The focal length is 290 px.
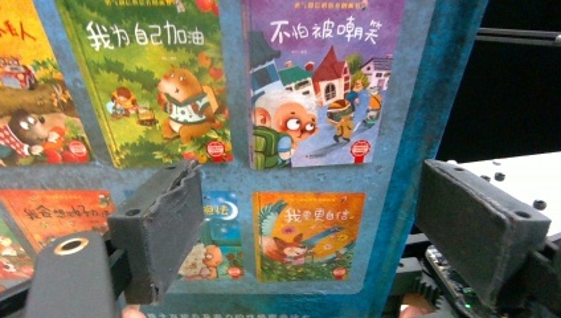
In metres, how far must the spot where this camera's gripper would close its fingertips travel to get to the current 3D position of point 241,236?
0.041

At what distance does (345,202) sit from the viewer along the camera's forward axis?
128 mm

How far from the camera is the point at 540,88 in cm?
62.5

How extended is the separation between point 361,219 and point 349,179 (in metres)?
0.035

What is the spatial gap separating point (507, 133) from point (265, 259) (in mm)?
724

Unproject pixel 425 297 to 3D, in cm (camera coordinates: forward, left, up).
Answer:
(16.5, -8.3, -7.9)

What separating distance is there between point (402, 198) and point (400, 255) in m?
0.037

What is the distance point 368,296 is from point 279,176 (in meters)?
0.096

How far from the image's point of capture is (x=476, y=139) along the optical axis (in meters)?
0.650

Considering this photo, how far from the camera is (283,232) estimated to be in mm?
128

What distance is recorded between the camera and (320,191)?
111 millimetres

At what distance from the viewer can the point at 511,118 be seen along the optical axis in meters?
0.637

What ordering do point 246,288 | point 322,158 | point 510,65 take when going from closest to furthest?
point 322,158 → point 246,288 → point 510,65

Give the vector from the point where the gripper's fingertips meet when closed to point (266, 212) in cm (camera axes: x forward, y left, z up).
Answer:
(0.4, 1.6, -1.4)

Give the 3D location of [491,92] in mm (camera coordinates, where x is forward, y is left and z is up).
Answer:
(642, -474, 152)

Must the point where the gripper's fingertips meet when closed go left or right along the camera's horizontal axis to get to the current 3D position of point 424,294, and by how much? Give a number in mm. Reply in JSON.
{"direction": "right", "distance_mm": 73}

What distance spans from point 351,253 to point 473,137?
25.84 inches

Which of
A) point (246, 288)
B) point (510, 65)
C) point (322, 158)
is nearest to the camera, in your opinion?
point (322, 158)

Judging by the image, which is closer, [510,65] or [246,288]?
[246,288]

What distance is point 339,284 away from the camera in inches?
5.93

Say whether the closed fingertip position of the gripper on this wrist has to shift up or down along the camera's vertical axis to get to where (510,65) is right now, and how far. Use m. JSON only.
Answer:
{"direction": "up", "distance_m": 0.216}

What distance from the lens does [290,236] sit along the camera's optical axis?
0.138 meters

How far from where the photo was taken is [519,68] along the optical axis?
63.0cm

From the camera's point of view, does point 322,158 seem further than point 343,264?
No

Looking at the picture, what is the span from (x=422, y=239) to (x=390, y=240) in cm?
5.7

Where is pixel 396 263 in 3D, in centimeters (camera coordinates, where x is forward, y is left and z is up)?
(14.0, -5.6, -5.1)

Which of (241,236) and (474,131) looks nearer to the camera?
(241,236)
